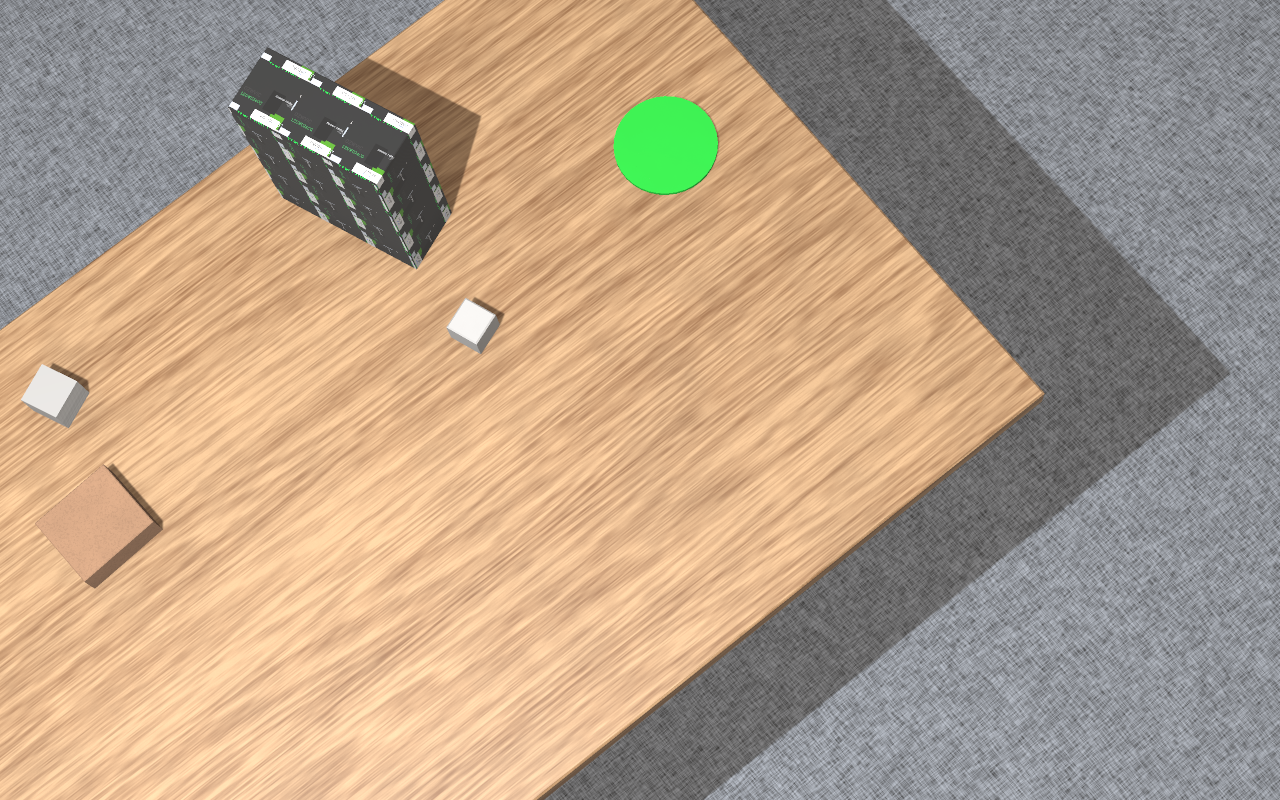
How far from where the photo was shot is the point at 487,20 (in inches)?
85.07

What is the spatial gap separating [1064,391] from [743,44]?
0.651m

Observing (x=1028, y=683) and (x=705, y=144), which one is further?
(x=1028, y=683)

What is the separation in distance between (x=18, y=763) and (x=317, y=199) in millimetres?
561

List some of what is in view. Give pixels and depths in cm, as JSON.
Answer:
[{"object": "cube", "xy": [473, 326], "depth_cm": 204.4}, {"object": "coaster", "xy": [665, 145], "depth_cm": 211.0}]

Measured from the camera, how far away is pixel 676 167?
2103 millimetres

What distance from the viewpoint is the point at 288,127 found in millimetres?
1912

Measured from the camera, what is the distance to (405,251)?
205.4cm

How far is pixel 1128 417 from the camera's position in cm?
296.5

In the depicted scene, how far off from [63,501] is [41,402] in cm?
9.4

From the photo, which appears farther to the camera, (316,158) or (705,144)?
(705,144)

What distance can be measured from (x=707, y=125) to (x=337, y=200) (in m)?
0.352

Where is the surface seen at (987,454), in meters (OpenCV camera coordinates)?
(0.450, 0.071, 2.964)

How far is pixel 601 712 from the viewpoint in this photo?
1.974m

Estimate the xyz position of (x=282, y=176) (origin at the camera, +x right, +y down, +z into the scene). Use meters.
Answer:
(-0.320, -0.200, 2.045)

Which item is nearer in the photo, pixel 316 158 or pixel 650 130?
pixel 316 158

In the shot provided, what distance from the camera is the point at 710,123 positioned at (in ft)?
6.932

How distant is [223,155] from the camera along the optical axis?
3.151m
